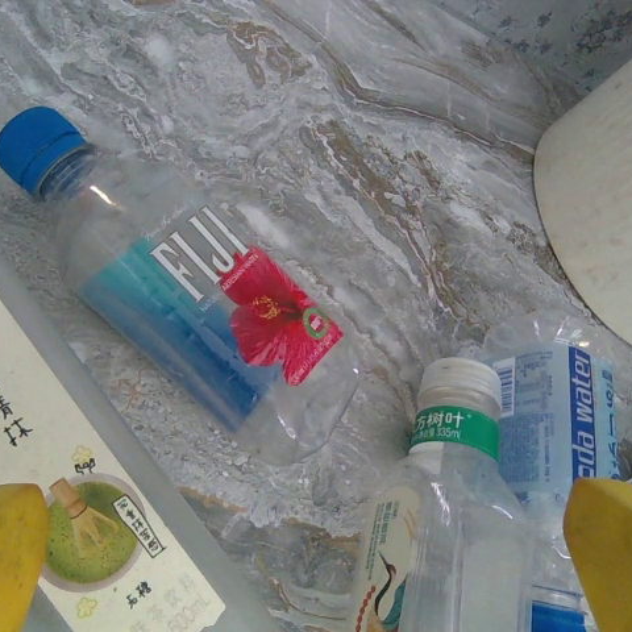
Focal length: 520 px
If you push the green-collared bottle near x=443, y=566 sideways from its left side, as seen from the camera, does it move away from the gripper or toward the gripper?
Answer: Away from the gripper
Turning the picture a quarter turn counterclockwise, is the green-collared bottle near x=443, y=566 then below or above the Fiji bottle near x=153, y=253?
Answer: Above
